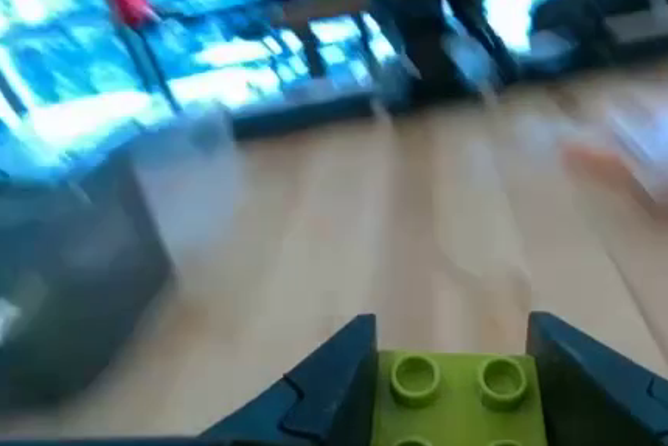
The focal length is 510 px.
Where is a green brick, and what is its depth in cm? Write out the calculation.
Location: (466, 420)
Endpoints: (372, 439), (544, 439)
Span in the image = 544 - 372 = 172 px
Physical span ~ 2.8 cm
Distance from the camera = focal length * physical span / span in the image = 510 * 2.8 / 172 = 8.3 cm
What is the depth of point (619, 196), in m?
0.301
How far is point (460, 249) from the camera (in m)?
0.289
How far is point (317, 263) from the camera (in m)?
0.308
